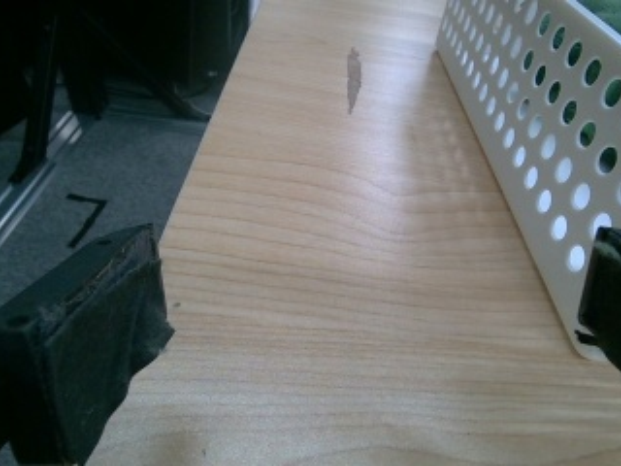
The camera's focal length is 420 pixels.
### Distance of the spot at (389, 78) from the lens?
The spot at (389, 78) sits about 27.4cm away.

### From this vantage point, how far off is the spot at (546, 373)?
About 13.5cm from the camera.

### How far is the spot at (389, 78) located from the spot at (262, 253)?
About 17.5cm, straight-line.

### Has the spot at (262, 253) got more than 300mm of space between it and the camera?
No.

